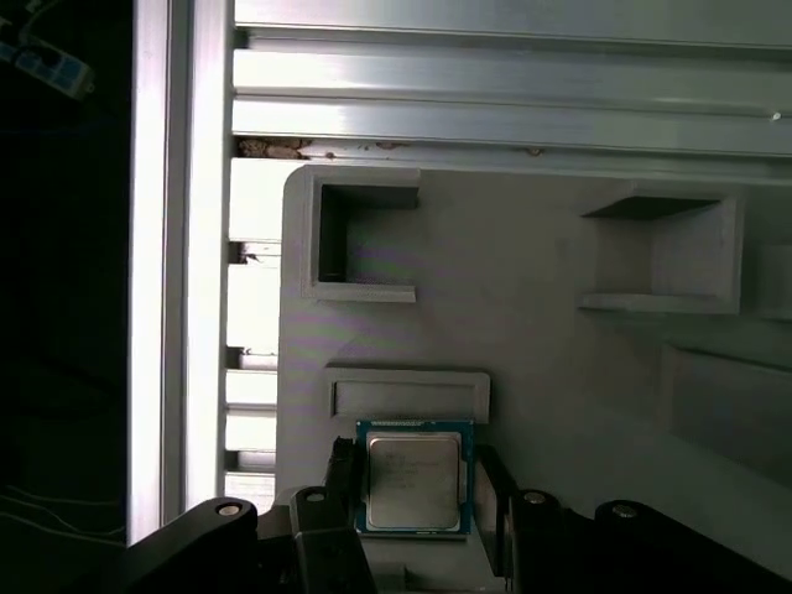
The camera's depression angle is 89 deg.
